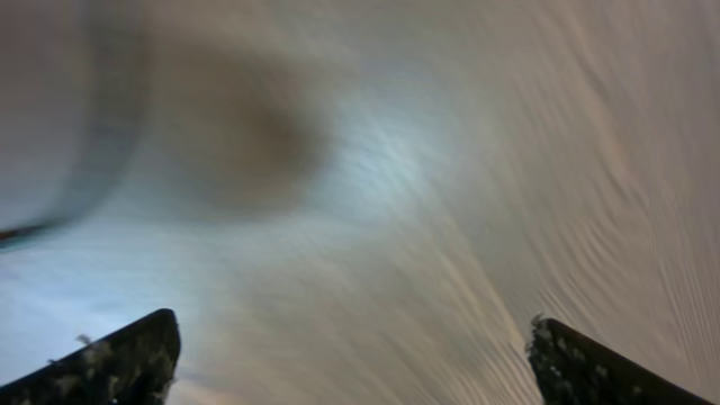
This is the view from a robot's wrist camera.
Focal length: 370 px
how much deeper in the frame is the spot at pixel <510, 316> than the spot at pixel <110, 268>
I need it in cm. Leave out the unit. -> 9.2
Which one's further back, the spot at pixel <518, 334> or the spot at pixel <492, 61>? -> spot at pixel <518, 334>
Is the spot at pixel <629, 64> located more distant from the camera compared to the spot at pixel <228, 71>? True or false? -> True.
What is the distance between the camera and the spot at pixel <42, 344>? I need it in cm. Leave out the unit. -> 16.8
